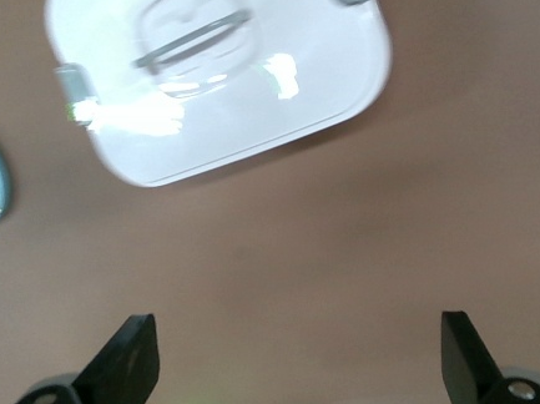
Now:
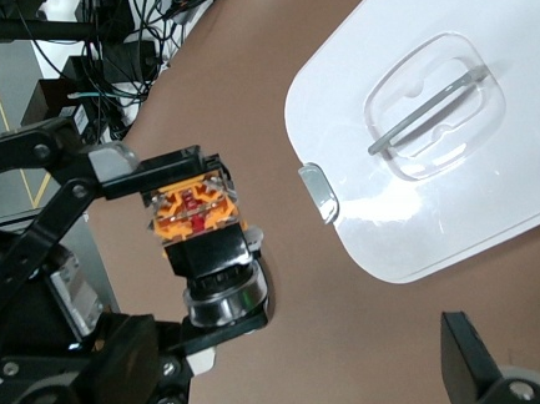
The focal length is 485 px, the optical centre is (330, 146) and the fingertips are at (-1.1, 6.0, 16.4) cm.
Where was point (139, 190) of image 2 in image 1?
out of view
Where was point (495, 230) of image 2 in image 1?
[237, 148]
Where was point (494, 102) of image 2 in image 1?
[252, 43]
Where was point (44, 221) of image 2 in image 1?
out of view
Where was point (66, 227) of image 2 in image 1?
out of view
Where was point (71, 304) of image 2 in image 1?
out of view
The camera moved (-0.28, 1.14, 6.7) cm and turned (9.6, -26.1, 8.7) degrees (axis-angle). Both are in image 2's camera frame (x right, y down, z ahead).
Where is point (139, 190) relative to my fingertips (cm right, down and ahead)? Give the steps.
Same point in image 1: out of view, so can't triangulate
Estimated depth ≈ 18.2 cm
Right of the camera = (x - centre x) · depth / focal length = (139 - 330) · 18.2 / 485 = -7.2 cm
Down from the camera = (y - centre y) · depth / focal length = (190 - 146) · 18.2 / 485 = 1.7 cm
Offset = (right, down, depth) - fingertips = (-7.2, 1.7, 18.2) - (-1.1, 6.0, 16.4) = (-6.1, -4.3, 1.8) cm
Would the fingertips close on that exact spot? no
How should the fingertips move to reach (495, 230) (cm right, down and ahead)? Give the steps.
Same point in image 1: (237, 148)
Lens distortion: small, but the point shifts too little to triangulate reliably
Estimated depth ≈ 39.1 cm
Right of the camera = (x - centre x) · depth / focal length = (495 - 330) · 39.1 / 485 = 13.3 cm
Down from the camera = (y - centre y) · depth / focal length = (230 - 146) · 39.1 / 485 = 6.8 cm
Offset = (right, down, depth) - fingertips = (13.3, 6.8, 39.1) - (-1.1, 6.0, 16.4) = (14.4, 0.8, 22.7) cm
Would the fingertips close on that exact spot? no
